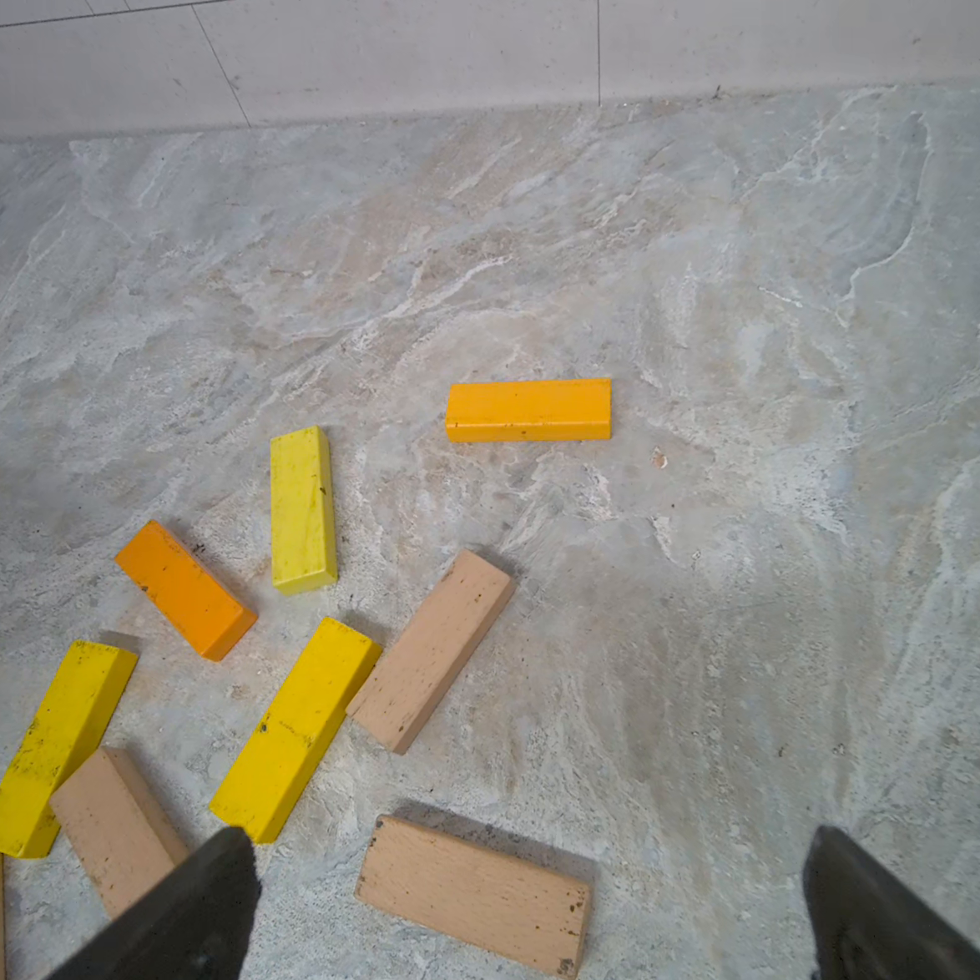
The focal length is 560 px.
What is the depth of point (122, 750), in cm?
27.7
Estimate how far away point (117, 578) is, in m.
0.323
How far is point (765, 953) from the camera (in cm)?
20.5
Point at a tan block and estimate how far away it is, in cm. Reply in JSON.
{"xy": [472, 895], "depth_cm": 21.5}
